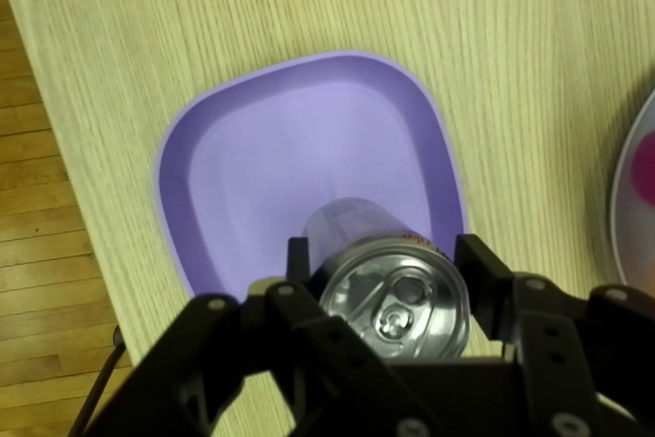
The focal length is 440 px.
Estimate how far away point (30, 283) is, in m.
1.086
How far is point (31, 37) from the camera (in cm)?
28.8
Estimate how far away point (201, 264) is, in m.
0.302
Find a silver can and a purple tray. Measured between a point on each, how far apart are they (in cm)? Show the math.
Silver can: at (393, 286), depth ≈ 14.6 cm
Purple tray: at (318, 131), depth ≈ 29.9 cm
Difference in the image plane ≈ 8.3 cm
Depth difference = 29.9 − 14.6 = 15.3 cm
Straight-line distance = √(difference in the image plane² + depth difference²) = √(8.3² + 15.3²) = 17.4 cm
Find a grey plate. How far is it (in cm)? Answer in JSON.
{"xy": [647, 228], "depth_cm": 31.3}
